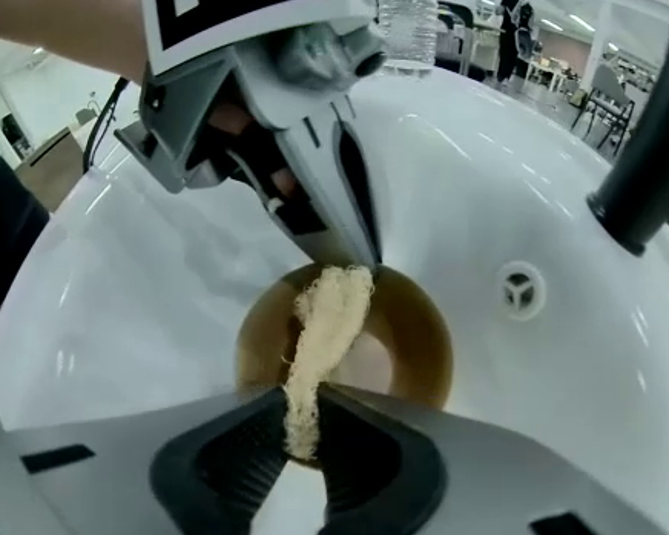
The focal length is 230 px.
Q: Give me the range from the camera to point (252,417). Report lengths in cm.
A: 6.9 cm.
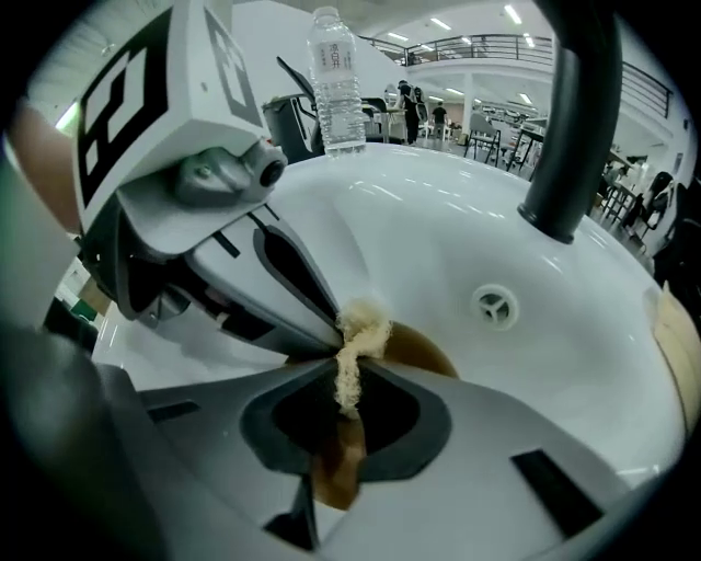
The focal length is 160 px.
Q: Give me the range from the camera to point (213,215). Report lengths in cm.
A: 6.4 cm.
